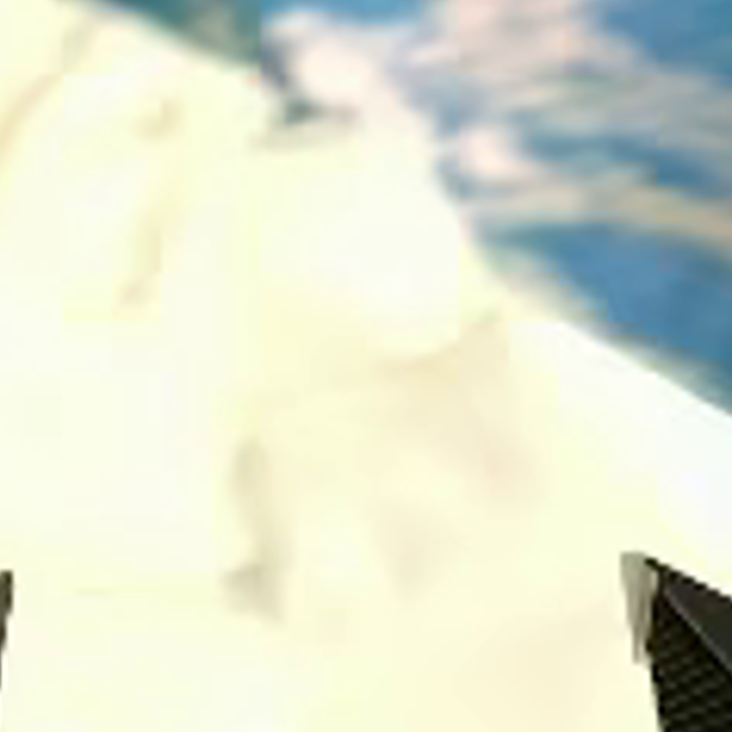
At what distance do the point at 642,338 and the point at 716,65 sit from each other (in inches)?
3.29

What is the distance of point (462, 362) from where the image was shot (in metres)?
0.422

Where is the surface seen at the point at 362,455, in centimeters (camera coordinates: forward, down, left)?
(41.2, 2.5, 0.1)

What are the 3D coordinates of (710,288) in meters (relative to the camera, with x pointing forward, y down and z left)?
(0.446, -0.023, -0.102)

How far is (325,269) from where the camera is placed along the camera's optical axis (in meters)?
0.413

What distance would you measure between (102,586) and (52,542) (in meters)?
0.018

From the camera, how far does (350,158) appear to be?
41.7 centimetres

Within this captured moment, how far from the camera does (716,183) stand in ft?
1.460

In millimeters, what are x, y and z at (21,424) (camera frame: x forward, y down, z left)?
(390, 16, 91)

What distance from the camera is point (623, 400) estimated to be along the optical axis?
1.432 ft

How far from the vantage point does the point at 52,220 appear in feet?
1.287

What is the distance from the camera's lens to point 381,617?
414 millimetres

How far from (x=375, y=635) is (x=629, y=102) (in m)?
0.170

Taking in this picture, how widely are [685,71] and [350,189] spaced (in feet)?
0.351

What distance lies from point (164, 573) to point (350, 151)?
0.418ft

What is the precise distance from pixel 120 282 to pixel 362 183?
0.073m

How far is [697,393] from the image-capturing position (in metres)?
0.445

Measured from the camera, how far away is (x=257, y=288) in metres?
0.408
